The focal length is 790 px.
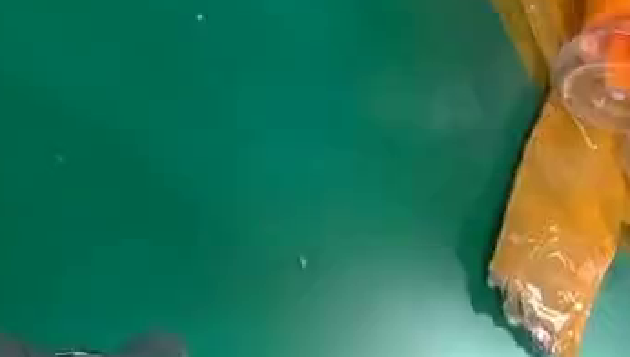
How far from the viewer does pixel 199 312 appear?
0.791 feet

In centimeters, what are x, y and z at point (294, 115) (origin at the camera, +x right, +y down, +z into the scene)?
(-0.7, -2.1, 26.8)

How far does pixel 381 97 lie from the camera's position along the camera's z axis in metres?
0.30

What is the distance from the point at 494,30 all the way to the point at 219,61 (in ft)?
0.56

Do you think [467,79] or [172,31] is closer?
[172,31]

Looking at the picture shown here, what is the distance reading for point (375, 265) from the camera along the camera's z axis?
30.9cm

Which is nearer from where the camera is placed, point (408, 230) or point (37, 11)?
point (37, 11)

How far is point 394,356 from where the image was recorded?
324mm

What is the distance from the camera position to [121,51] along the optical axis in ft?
0.70

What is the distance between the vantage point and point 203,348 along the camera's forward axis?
0.24m

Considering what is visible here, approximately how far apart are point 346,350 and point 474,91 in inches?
5.22

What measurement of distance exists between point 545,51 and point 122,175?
0.839 ft

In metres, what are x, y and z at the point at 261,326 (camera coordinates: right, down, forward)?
(-0.018, 0.050, 0.262)

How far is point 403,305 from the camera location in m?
0.33

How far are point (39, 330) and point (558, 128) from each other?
292mm

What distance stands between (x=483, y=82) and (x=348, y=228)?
11.2 cm

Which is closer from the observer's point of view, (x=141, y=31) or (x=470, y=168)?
(x=141, y=31)

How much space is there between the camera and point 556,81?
392mm

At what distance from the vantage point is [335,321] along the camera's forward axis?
29.3cm

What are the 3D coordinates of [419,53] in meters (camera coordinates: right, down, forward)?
(0.042, -0.050, 0.321)

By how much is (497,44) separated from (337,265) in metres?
0.14
